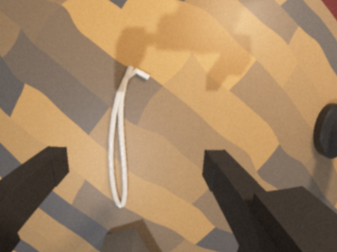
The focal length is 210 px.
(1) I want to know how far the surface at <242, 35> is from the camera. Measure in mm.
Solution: 238 millimeters.
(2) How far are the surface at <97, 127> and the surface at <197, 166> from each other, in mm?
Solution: 136 millimeters.
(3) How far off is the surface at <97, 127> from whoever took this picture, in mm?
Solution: 244 millimeters.
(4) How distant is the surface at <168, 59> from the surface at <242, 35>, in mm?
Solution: 103 millimeters.
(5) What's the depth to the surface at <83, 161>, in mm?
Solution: 251 millimeters.
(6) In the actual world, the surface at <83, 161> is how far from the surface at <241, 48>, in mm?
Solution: 249 millimeters.
